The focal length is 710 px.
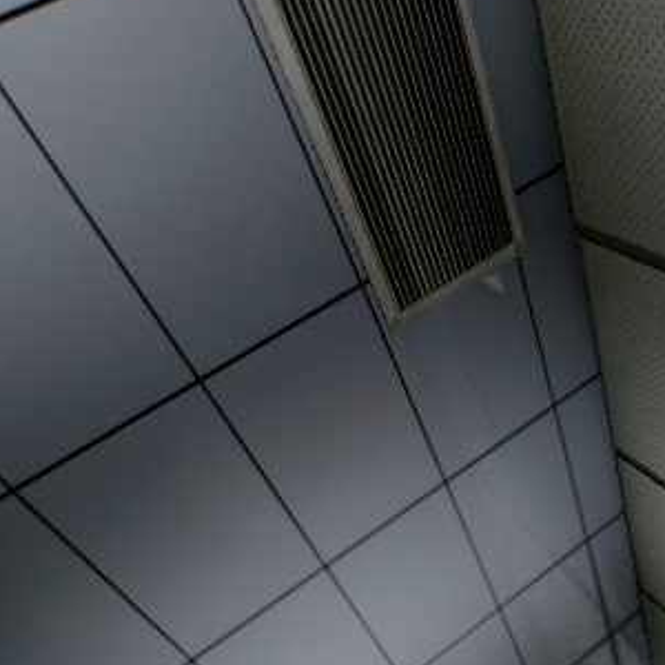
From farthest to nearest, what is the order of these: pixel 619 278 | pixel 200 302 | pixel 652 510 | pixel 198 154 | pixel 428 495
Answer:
pixel 652 510
pixel 428 495
pixel 619 278
pixel 200 302
pixel 198 154

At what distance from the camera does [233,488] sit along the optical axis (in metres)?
2.02

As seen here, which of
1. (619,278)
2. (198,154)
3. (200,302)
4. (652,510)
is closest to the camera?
(198,154)

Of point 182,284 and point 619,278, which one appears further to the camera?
point 619,278

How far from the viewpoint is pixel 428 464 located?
90.6 inches

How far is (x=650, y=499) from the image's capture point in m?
2.59

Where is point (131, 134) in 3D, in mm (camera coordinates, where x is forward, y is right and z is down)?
(1616, -389, -390)

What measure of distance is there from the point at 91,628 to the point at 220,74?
146 centimetres

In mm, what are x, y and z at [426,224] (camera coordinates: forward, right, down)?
(1957, 268, -281)

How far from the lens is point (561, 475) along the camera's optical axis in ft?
8.59

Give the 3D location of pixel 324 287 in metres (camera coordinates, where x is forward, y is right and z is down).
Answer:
(1.91, -0.01, -0.11)

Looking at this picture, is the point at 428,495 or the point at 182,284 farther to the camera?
the point at 428,495

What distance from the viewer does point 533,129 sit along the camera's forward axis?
1997mm

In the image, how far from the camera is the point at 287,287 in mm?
1872

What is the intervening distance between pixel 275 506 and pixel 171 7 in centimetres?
127

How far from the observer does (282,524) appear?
2140mm

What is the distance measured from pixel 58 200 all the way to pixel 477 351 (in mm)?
1207

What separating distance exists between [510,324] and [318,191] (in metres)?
0.79

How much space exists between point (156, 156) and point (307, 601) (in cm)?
144

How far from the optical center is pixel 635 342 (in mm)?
2151

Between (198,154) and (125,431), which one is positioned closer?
(198,154)

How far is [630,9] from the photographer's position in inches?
61.1

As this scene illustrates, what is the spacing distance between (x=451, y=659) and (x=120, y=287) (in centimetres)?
202
